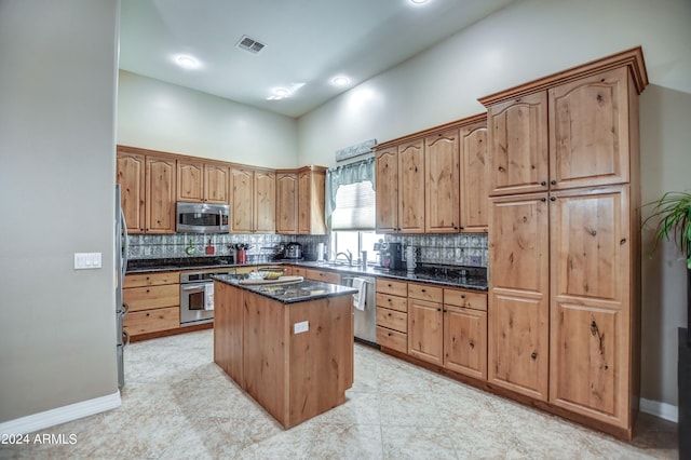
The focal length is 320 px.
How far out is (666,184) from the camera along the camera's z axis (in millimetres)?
2365

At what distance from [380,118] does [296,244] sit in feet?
8.79

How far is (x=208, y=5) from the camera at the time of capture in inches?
125

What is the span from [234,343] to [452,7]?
391 cm

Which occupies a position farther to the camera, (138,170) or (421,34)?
(138,170)

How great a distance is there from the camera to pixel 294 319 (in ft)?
7.28

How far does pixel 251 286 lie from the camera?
2.65m

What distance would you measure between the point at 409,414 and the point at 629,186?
7.15 feet

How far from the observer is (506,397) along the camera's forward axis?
2645mm

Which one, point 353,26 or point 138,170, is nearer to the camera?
point 353,26

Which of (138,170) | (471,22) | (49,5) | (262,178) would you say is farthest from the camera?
(262,178)

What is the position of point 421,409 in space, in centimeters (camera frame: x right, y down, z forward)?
(59, 139, 246)

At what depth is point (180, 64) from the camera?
4316 millimetres

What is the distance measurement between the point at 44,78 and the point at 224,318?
2.36 meters

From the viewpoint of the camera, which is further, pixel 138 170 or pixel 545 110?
pixel 138 170

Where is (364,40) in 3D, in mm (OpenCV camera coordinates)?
(223, -2238, 3756)

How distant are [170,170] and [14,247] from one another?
2.54 m

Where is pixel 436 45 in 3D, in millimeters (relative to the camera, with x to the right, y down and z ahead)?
(1107, -2234, 3859)

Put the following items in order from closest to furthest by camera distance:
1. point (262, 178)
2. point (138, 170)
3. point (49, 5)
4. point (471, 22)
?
point (49, 5) → point (471, 22) → point (138, 170) → point (262, 178)

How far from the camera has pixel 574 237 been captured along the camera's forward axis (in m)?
2.27

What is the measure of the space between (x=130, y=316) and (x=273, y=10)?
3.89 meters

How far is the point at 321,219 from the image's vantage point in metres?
5.45

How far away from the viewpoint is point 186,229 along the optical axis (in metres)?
4.62
